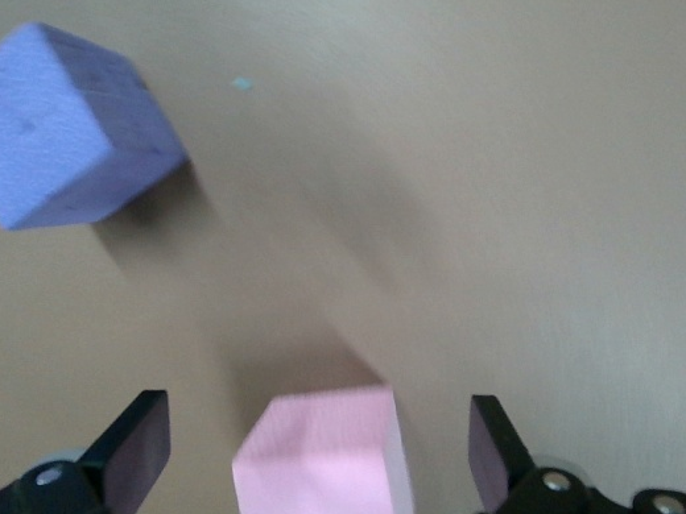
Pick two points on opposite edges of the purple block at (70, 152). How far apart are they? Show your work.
Actual size ≈ 8.2 cm
Edges: (1, 43), (109, 214)
Size in pixels = √((109 - 1)² + (214 - 43)²) = 202 px
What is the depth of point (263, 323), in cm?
24.7
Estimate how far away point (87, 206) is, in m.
0.212
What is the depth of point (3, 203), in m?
0.181
